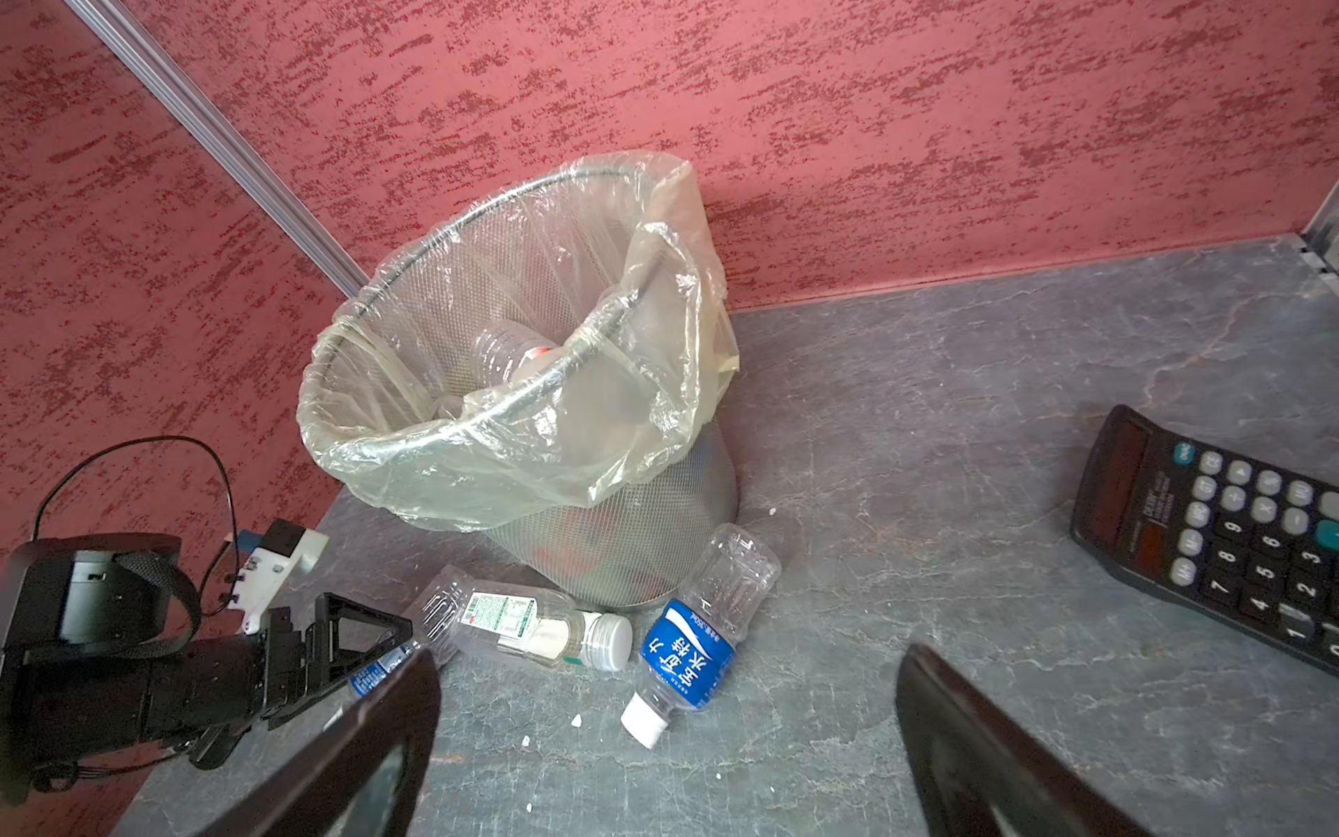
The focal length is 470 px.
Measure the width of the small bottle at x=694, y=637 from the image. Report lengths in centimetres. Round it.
roughly 6 centimetres
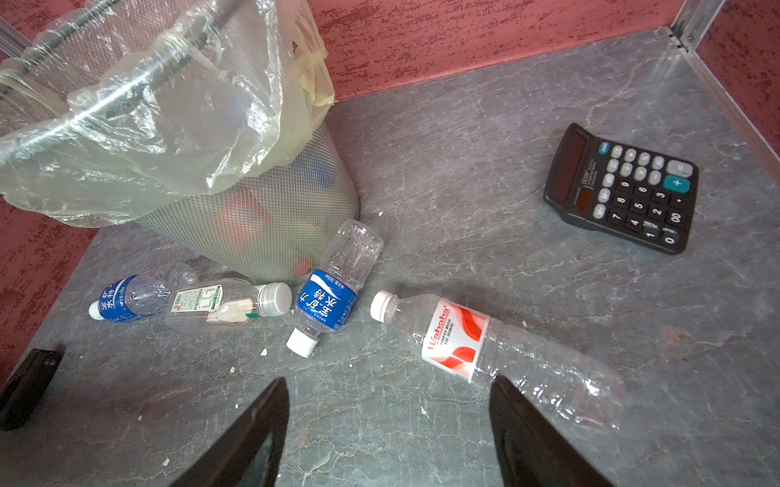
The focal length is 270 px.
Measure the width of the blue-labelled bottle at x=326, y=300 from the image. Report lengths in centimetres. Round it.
roughly 6 centimetres
